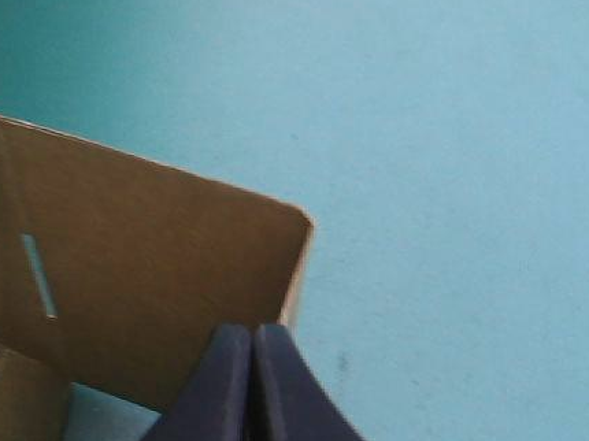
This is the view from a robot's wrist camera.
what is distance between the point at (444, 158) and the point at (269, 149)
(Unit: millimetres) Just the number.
116
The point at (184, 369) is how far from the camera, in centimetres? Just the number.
29.5
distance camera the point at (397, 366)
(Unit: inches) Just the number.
15.1
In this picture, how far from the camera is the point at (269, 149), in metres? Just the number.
0.436
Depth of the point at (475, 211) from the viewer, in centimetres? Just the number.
43.6
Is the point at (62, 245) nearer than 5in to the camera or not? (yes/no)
No.
